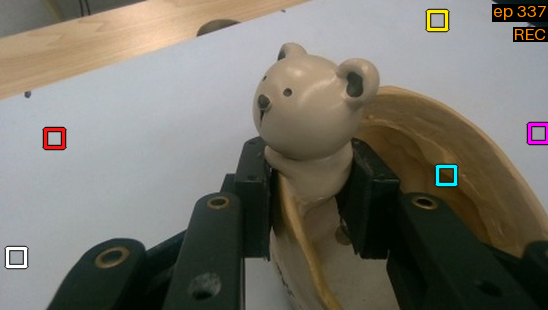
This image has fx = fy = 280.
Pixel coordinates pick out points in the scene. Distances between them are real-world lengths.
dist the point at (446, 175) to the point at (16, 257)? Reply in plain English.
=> Somewhere around 18.3 centimetres.
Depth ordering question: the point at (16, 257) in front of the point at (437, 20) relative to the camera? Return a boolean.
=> true
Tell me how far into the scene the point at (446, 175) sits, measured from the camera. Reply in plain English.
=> 8.2 centimetres, roughly.
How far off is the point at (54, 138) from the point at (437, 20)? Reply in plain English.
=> Straight line: 32.0 centimetres.
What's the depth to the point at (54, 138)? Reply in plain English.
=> Looks like 16.6 centimetres.
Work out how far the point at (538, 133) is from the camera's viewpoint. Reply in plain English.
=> I'd say 19.5 centimetres.
